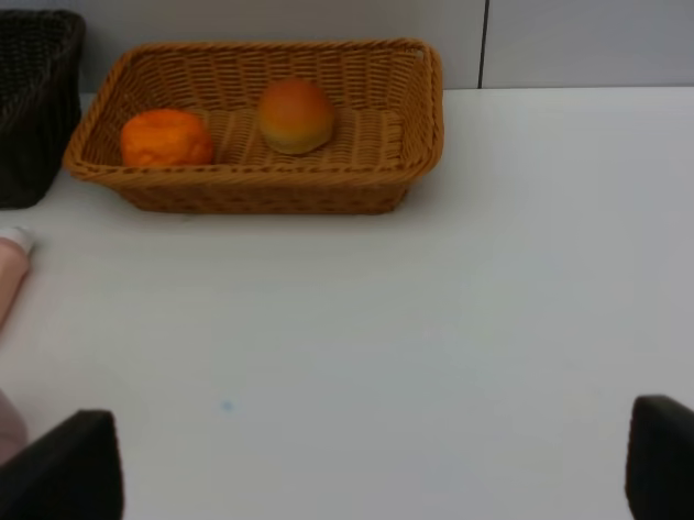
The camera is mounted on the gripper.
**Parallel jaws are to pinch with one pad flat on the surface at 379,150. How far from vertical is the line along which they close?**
1 deg

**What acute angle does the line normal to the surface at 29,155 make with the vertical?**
76 deg

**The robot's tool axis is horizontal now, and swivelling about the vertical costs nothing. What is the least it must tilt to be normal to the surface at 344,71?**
10 deg

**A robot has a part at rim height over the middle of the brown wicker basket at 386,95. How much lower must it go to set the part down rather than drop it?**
59 mm

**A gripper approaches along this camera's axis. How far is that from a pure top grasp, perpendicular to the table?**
44 deg

